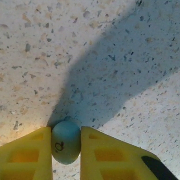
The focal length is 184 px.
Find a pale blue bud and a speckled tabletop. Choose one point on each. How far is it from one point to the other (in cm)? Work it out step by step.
Pale blue bud: at (66, 143), depth: about 8.2 cm
Speckled tabletop: at (7, 25), depth: about 6.4 cm
Difference across the image: about 5.3 cm
Depth difference = 8.2 - 6.4 = 1.8 cm
Total distance = sqrt(difference across the image^2 + depth difference^2) = sqrt(5.3^2 + 1.8^2) = 5.6 cm
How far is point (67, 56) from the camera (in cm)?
7.9
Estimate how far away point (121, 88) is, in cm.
10.1
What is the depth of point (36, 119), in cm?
8.7
